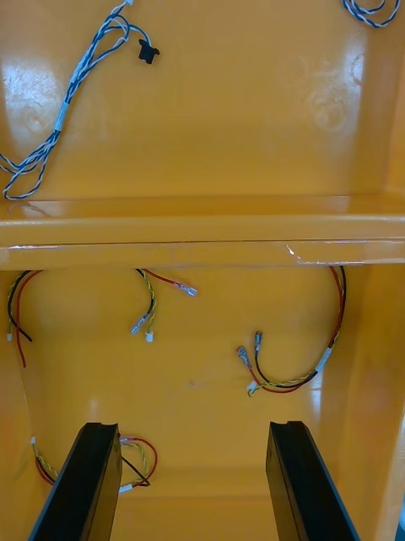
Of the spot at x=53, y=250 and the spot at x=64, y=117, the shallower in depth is the spot at x=53, y=250.
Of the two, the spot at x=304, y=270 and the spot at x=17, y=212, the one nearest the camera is the spot at x=17, y=212.
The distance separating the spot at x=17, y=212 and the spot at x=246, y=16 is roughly 195 mm.
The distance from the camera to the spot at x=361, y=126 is 236 mm.
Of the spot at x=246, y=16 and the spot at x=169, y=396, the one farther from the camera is the spot at x=169, y=396.
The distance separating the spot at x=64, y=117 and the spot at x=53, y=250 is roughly 101 mm.
